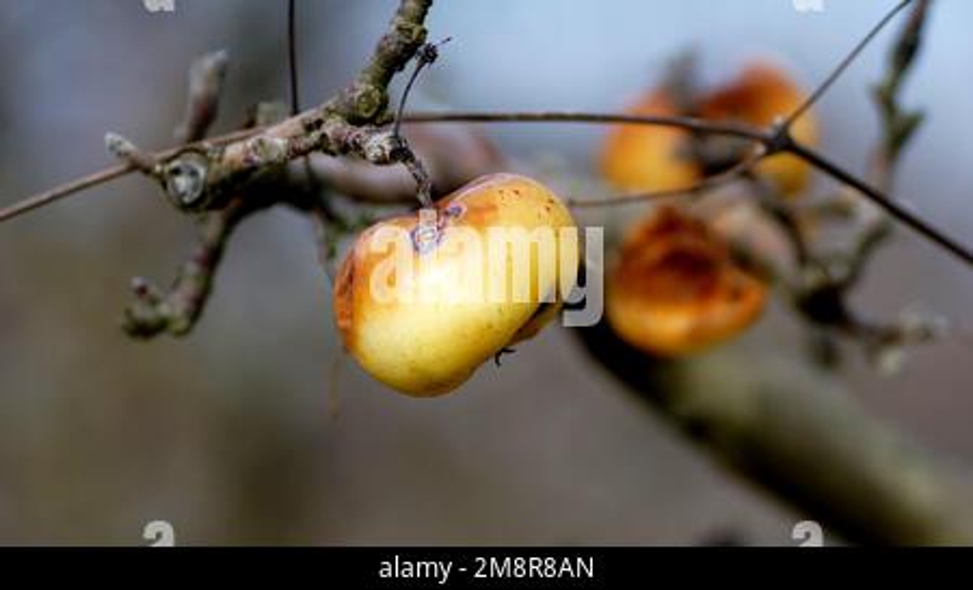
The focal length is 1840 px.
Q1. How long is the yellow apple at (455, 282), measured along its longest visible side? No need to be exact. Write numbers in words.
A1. sixty-six millimetres

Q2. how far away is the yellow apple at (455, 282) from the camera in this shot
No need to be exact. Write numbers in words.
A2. four hundred sixty-two millimetres

